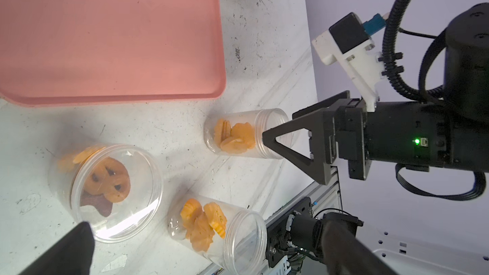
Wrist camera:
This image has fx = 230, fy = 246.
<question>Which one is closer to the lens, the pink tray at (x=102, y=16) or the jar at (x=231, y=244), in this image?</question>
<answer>The jar.</answer>
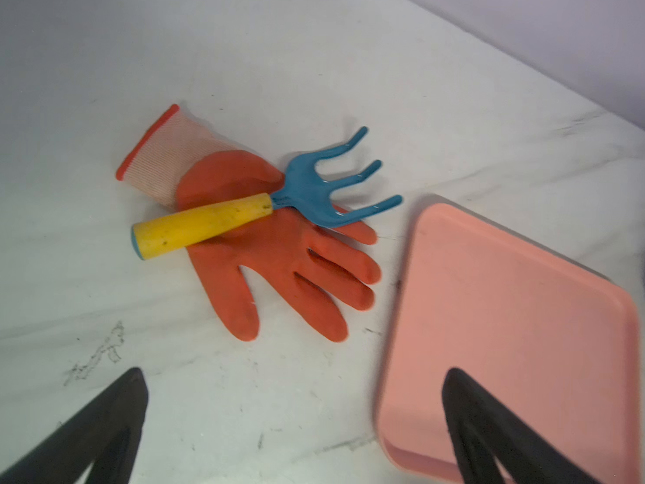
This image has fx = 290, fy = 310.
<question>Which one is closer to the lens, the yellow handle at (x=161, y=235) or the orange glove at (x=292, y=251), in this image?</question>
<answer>The yellow handle.</answer>
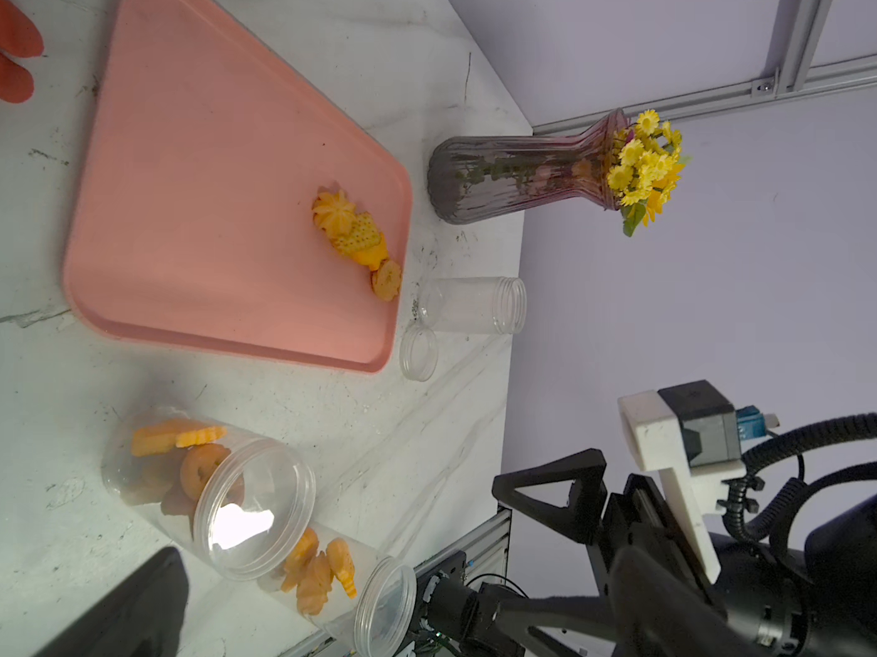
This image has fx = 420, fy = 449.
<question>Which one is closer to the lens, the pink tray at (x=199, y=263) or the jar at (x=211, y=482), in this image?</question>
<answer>The jar.</answer>
